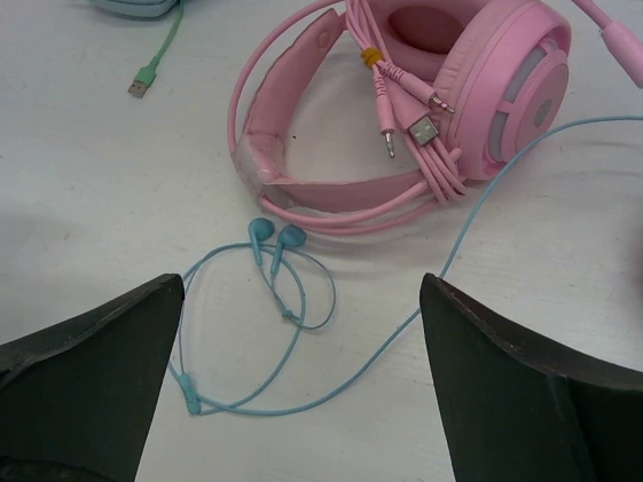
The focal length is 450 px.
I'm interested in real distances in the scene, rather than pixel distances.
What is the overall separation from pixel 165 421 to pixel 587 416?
0.28 metres

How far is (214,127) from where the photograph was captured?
368mm

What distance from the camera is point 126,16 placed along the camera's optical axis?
444mm

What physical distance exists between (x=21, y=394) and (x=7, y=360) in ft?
0.04

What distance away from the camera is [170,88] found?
1.295 feet

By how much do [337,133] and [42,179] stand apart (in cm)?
25.9

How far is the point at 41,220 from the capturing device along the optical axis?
1.207 ft

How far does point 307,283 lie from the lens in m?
0.30

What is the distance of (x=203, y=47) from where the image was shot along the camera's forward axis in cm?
40.6

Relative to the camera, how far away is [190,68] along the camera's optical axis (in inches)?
15.70

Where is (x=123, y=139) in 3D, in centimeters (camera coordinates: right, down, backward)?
(-17.1, -8.8, -38.4)

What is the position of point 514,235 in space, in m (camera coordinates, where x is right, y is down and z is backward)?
(0.123, -0.004, -0.286)

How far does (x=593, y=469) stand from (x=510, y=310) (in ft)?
0.72

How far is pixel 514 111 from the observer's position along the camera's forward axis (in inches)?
9.11

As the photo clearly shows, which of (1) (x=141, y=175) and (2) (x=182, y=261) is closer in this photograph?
(2) (x=182, y=261)

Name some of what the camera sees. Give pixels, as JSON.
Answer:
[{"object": "thin light-blue cable", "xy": [485, 194]}]

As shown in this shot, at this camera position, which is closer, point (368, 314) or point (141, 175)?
point (368, 314)

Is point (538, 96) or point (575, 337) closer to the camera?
point (538, 96)
